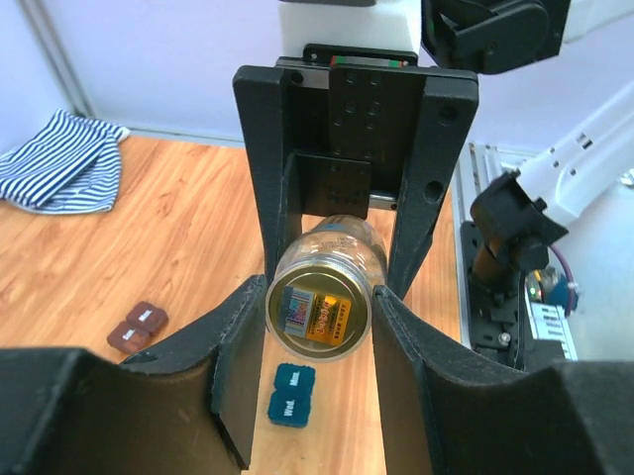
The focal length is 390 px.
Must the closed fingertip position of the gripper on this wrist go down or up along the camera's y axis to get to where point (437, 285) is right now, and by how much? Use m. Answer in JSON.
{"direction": "down", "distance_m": 0.039}

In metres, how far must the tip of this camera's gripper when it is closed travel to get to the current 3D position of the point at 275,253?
0.04

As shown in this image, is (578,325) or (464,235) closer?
(578,325)

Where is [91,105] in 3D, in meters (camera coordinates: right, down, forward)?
(-0.472, -0.277, 0.780)

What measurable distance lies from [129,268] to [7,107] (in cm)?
39.6

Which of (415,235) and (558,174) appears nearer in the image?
(415,235)

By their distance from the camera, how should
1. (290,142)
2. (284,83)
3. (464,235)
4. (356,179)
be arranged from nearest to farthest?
(284,83) → (290,142) → (356,179) → (464,235)

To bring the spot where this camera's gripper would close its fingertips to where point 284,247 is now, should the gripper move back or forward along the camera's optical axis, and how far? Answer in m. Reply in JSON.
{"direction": "forward", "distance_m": 0.037}

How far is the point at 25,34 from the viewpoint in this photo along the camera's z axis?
0.65 metres

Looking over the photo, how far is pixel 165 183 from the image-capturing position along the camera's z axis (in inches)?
24.19

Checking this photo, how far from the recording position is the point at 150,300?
1.544 feet

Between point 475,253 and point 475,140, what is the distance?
0.28 meters

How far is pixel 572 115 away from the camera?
2.121 feet

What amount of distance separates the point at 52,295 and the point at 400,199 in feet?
1.58

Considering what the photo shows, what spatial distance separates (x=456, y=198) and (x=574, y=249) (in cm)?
17.9

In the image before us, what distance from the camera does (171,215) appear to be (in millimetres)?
569

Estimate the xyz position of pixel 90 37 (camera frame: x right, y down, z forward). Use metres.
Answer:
(-0.409, -0.359, 0.671)

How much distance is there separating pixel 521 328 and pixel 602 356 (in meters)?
0.09

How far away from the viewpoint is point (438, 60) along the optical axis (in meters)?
0.24

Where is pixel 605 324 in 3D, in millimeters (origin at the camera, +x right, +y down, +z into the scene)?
(344, 101, 465)

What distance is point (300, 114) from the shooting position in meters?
0.18

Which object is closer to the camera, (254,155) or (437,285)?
(254,155)

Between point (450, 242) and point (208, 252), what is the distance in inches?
13.20

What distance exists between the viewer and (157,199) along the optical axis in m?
0.59

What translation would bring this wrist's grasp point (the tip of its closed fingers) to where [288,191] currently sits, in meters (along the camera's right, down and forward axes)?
(-0.015, -0.042, 0.033)

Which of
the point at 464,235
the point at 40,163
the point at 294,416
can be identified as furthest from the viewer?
the point at 40,163

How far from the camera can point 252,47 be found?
2.106 ft
